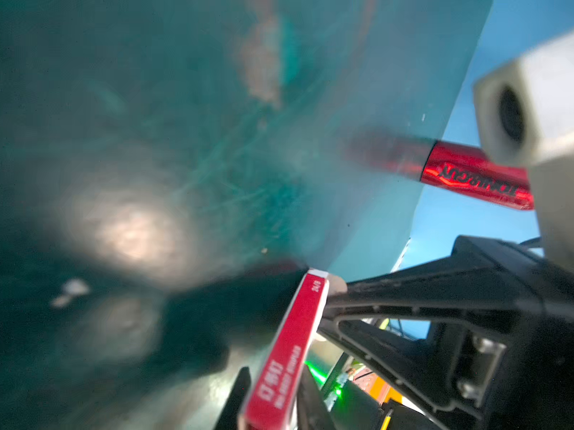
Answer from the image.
Assess if the box at (284, 346) is at a larger distance from the camera than the spot at (515, 268). Yes or no?
no
Give the range difference of the spot at (504, 187) relative to the spot at (533, 393). Report lengths in cm.
17.1 centimetres
does the spot at (202, 279) sit further than 4 centimetres away from the lens
Yes or no?
yes
Estimate how far from the lens the spot at (129, 222) is. Report lengths in cm.
3.9 centimetres
